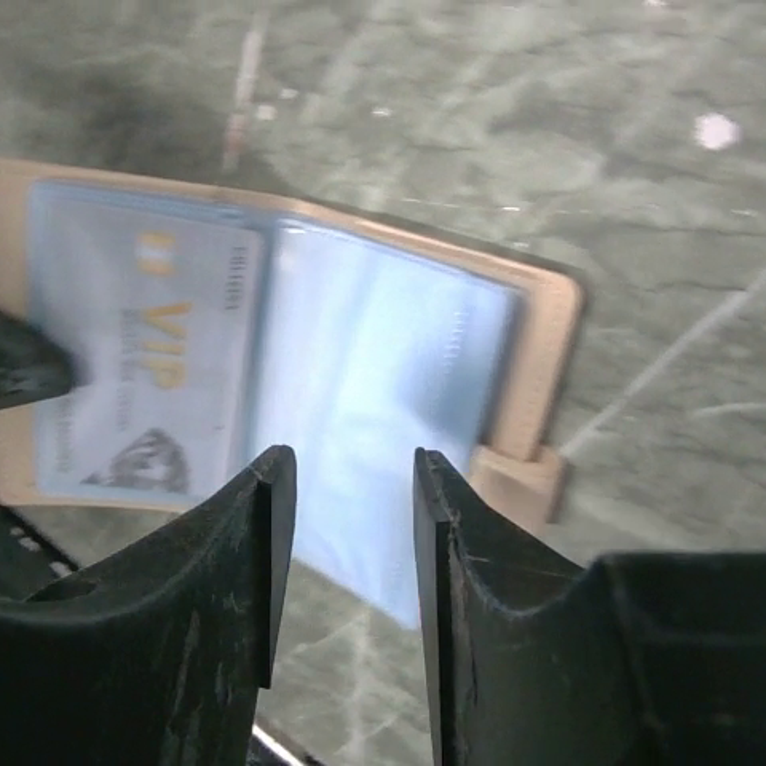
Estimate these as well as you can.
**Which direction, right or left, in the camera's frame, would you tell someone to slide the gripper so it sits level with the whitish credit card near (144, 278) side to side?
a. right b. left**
b

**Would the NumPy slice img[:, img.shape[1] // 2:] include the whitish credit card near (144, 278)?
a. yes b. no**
b

